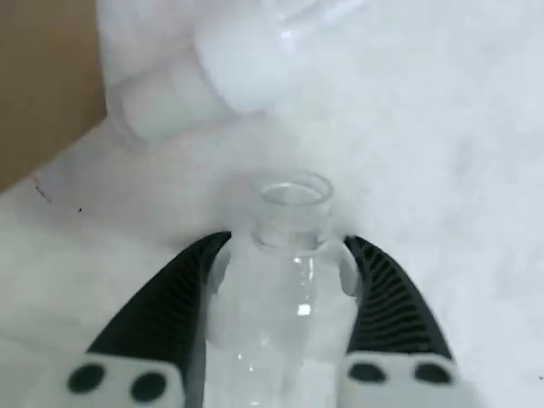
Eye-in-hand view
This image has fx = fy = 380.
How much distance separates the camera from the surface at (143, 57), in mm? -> 120 mm.
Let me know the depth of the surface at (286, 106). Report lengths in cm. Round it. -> 12 cm.
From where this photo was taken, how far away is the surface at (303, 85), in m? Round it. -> 0.12 m.
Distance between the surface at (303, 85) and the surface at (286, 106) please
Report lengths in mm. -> 9 mm.
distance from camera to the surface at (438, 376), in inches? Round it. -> 3 in.
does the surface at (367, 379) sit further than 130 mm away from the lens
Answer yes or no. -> No.
